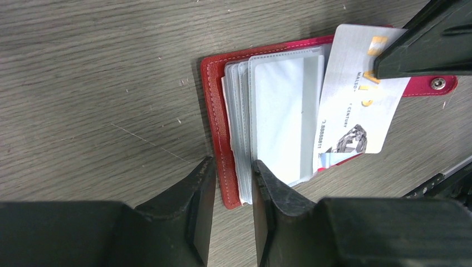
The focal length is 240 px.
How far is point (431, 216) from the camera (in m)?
0.033
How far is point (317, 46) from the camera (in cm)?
15.4
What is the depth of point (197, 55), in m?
0.132
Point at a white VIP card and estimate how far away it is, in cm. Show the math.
Position in the image: (359, 100)
Edges: (356, 152), (373, 27)
Span in pixels = √((373 − 356)² + (152 − 27)²) = 126 px
Real span ≈ 8.6 cm
Distance from the camera = focal length × real span ÷ span in pixels = 240 × 8.6 ÷ 126 = 16.4 cm
